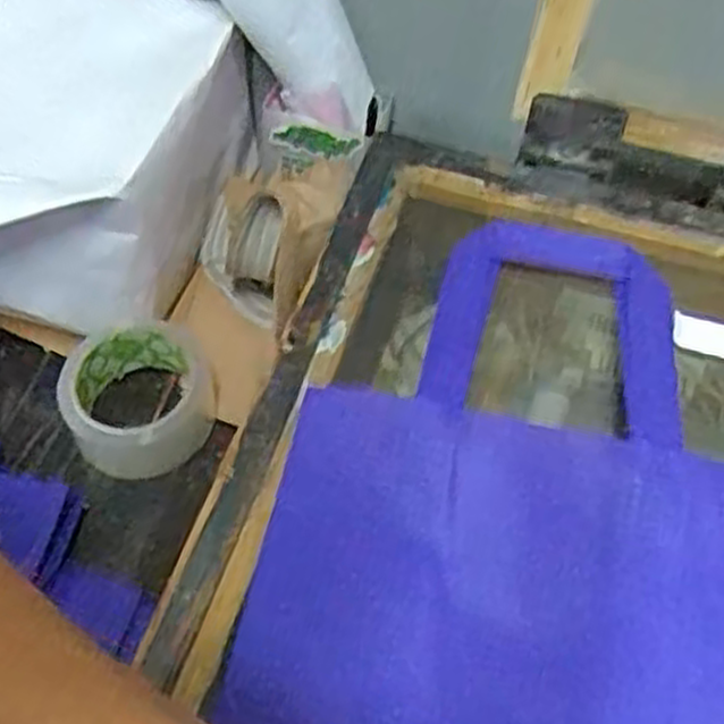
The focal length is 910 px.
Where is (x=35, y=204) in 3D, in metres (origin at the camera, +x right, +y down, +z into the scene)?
(-0.200, -0.096, 0.548)

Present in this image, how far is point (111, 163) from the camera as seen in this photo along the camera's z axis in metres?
0.549

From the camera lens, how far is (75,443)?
24.87 inches

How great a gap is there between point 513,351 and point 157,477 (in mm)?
258

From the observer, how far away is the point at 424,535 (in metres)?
0.445

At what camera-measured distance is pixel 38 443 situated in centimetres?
63.4

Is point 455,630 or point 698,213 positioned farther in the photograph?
point 698,213

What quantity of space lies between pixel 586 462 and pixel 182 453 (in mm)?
303

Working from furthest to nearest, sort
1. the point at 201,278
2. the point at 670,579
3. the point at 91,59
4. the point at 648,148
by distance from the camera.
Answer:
the point at 201,278, the point at 91,59, the point at 648,148, the point at 670,579

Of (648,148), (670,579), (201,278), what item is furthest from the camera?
(201,278)

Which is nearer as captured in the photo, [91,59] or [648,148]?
[648,148]

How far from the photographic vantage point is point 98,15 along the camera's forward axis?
66.7cm

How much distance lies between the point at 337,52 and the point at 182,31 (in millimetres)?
116

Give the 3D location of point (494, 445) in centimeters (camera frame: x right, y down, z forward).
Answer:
(6.5, 4.0, 45.3)

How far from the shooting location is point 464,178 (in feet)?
1.904

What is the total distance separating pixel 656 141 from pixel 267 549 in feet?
1.104

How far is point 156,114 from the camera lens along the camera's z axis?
0.561 m

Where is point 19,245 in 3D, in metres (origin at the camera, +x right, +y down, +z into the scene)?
(-0.222, -0.075, 0.580)

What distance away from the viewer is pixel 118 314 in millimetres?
618

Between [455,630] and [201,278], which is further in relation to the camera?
[201,278]

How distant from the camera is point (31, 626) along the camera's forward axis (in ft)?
1.062

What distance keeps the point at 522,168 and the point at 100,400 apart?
13.06 inches

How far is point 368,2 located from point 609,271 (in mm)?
285
